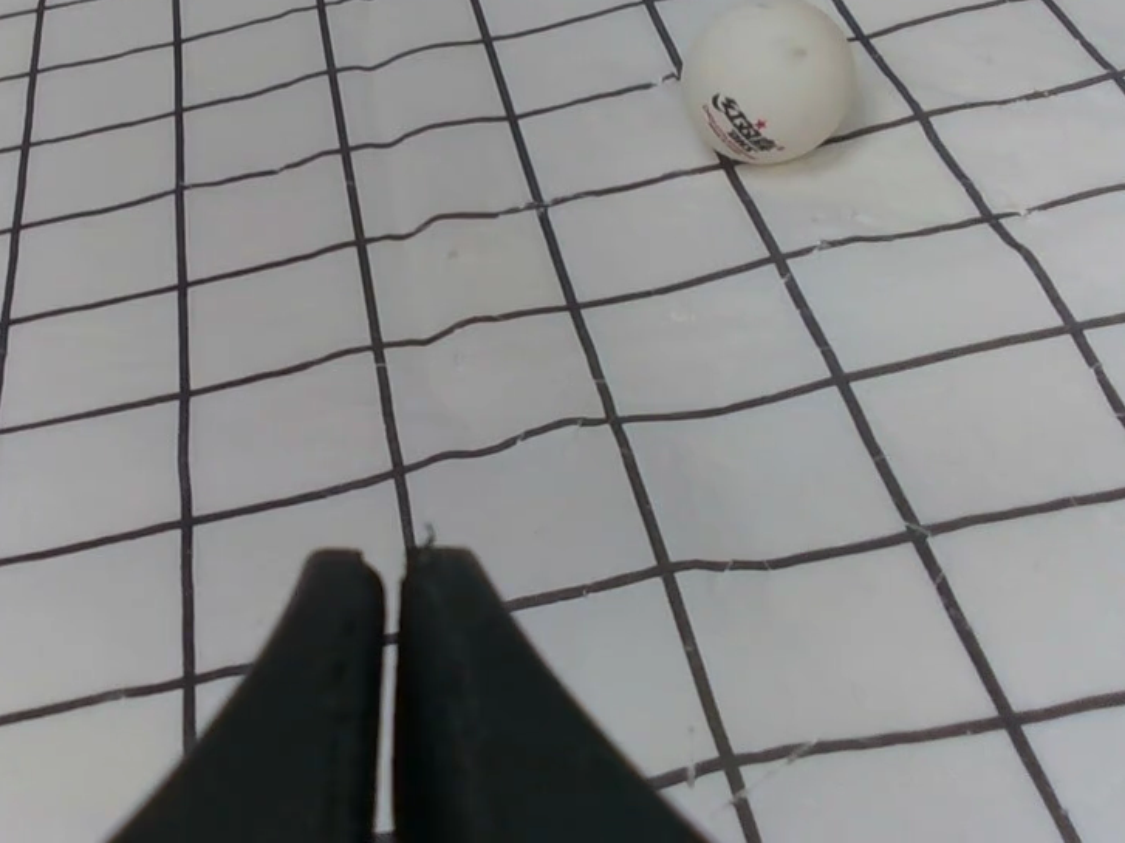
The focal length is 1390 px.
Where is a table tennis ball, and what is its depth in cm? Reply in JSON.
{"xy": [768, 67], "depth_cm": 32.0}
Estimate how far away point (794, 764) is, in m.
0.234
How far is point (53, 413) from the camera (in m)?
0.326
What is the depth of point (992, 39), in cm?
36.2
